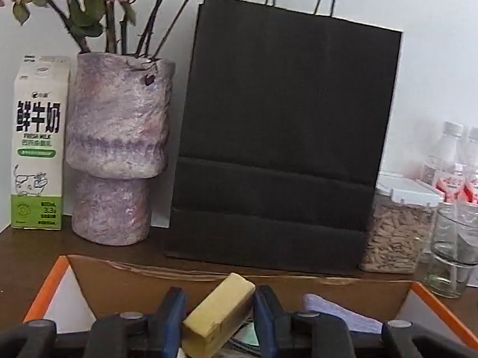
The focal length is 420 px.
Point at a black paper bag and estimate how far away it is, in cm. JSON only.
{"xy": [291, 94], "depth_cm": 50.1}
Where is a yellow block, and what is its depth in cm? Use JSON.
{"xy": [216, 320], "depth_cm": 14.3}
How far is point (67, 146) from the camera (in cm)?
51.8
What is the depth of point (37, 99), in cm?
49.8
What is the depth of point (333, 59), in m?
0.49
